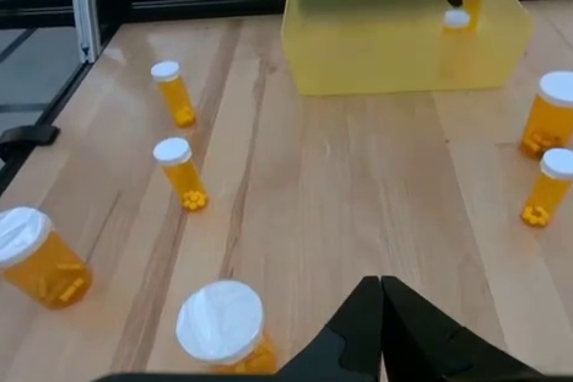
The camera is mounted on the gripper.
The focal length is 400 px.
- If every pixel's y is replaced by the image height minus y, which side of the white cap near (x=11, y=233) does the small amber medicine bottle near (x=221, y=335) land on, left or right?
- Right.
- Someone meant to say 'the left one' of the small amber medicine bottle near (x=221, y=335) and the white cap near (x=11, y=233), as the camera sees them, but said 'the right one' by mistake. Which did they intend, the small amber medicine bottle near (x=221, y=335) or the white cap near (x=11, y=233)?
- The white cap.
